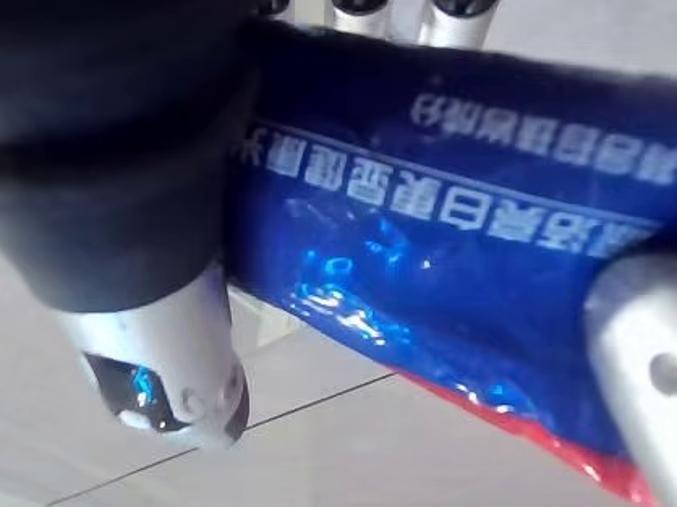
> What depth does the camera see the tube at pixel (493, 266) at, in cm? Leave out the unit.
8.2
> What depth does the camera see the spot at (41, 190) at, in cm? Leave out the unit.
5.4
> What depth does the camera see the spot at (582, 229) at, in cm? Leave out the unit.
7.5
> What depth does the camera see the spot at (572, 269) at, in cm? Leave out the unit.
7.7
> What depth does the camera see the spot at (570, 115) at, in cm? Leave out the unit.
7.4
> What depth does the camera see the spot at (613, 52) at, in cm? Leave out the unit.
47.8
